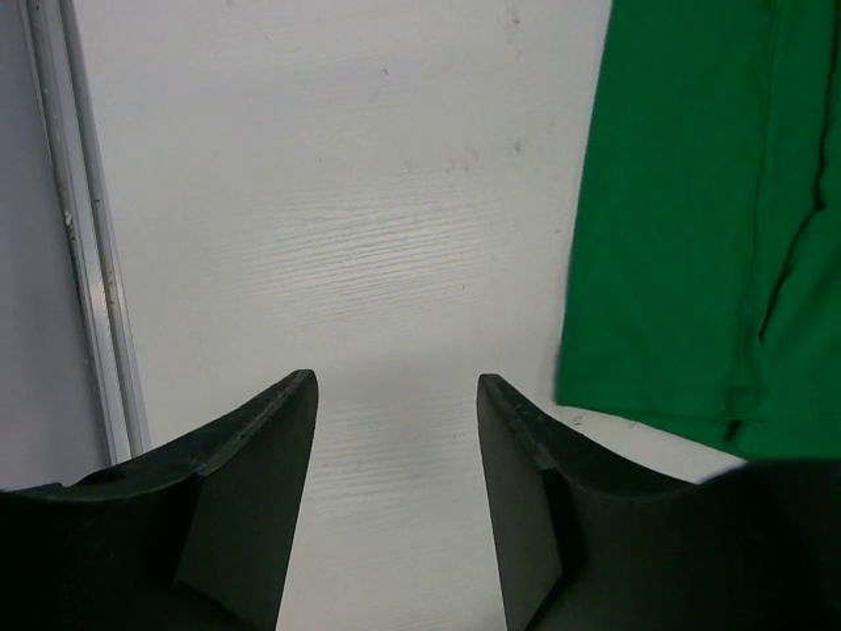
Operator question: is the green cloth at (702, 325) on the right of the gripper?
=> Yep.
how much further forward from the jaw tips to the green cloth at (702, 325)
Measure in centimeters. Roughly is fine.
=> 14
